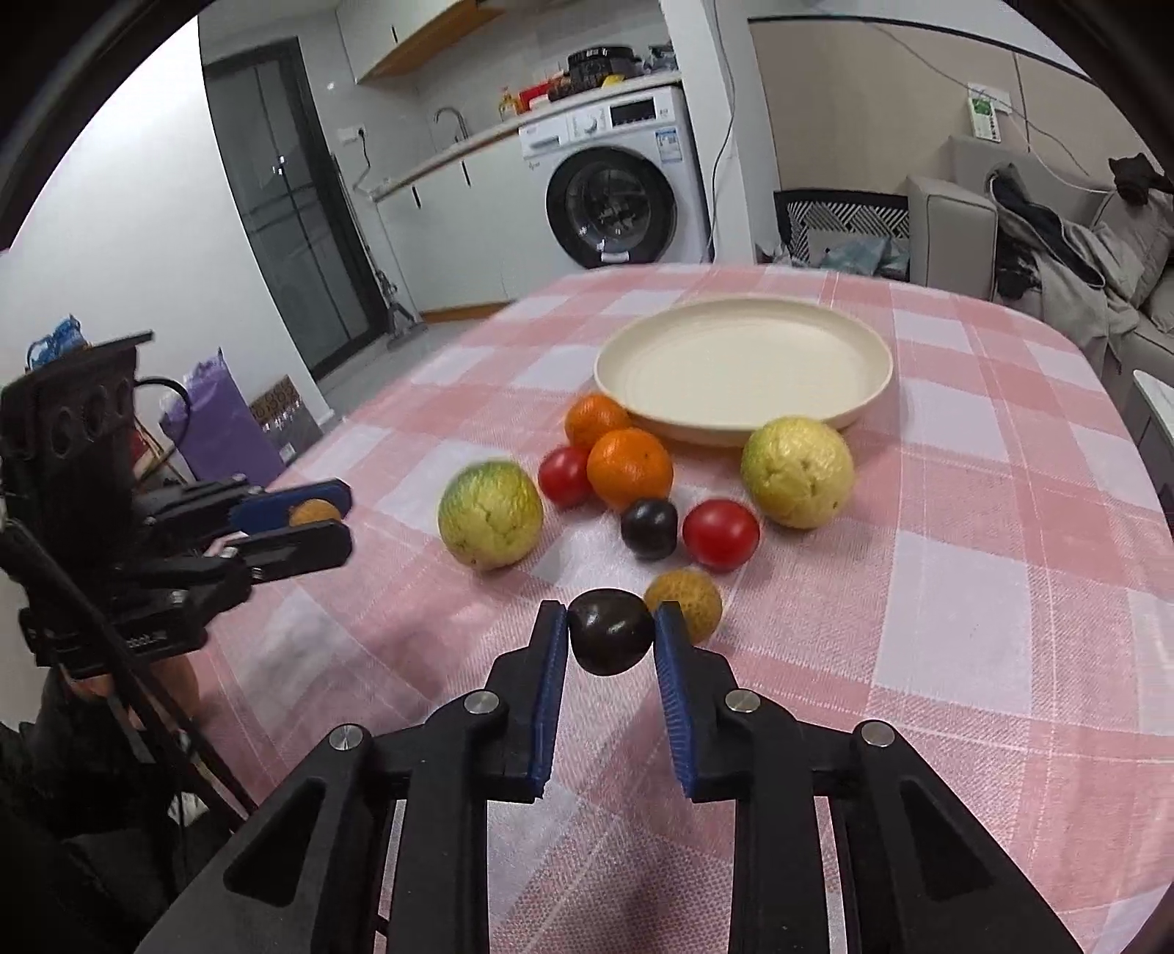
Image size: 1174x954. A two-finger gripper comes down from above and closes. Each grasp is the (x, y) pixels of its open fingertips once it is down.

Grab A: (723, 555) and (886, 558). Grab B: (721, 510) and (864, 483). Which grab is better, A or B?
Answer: B

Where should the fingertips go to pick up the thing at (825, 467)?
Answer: [[721, 498], [864, 490]]

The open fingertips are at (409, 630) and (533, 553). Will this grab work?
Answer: No

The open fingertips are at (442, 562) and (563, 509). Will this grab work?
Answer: Yes

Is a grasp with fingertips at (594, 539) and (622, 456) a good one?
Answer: Yes

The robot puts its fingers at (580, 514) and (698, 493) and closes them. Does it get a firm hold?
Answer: Yes

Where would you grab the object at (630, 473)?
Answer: [[575, 517], [699, 503]]

